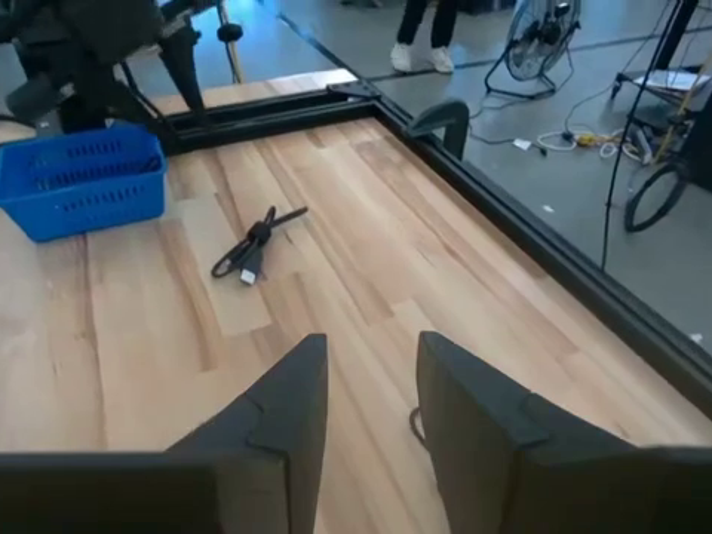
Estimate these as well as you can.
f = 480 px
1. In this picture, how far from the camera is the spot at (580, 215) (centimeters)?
199.7 centimeters
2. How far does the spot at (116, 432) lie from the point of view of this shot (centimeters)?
31.2 centimeters
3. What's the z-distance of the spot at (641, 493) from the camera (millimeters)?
43 millimeters
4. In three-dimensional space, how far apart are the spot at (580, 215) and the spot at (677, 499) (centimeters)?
216.0 centimeters
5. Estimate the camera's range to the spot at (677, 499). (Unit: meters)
0.039 meters
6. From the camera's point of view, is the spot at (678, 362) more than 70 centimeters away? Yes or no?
no
